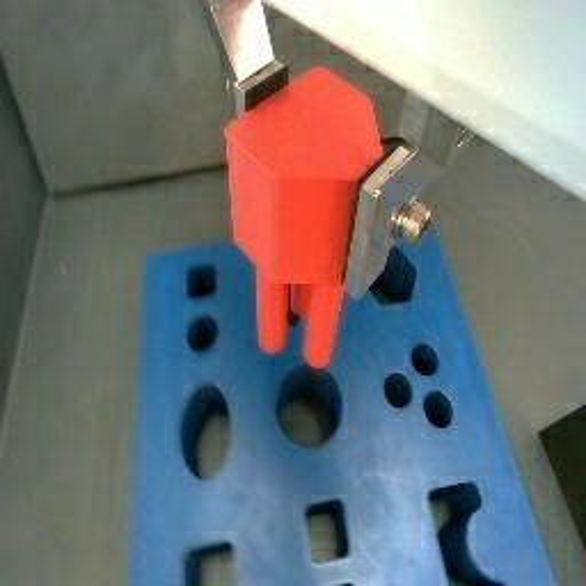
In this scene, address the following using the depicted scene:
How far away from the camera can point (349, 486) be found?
207 millimetres

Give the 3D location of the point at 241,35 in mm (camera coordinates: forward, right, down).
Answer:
(125, -16, -69)

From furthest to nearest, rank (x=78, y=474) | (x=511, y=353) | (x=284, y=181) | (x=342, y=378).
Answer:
1. (x=511, y=353)
2. (x=78, y=474)
3. (x=342, y=378)
4. (x=284, y=181)

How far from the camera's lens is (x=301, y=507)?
7.98 inches

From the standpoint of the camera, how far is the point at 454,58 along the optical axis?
7.1 centimetres

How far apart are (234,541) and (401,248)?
189 mm

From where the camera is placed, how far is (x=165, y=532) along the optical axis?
0.20 meters

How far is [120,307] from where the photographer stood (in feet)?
1.02

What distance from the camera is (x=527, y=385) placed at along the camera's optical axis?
0.28 m

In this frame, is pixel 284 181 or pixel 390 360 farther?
pixel 390 360

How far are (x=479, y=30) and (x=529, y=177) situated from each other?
379 millimetres

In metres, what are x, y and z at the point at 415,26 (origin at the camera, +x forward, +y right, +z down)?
(0.073, 0.027, -0.042)

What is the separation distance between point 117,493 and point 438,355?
0.764 ft

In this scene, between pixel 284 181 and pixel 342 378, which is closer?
pixel 284 181

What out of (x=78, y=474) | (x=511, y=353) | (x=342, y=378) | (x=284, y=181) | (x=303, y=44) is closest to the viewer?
(x=284, y=181)

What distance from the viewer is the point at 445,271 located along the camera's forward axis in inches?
10.41

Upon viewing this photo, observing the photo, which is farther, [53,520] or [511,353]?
[511,353]

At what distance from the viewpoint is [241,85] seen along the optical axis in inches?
4.99

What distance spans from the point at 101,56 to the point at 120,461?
0.28 meters

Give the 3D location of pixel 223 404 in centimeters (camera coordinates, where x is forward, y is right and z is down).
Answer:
(25.1, -4.4, 5.7)

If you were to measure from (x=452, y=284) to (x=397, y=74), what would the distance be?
206mm

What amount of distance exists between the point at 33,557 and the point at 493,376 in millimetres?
347

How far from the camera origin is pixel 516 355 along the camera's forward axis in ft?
0.96
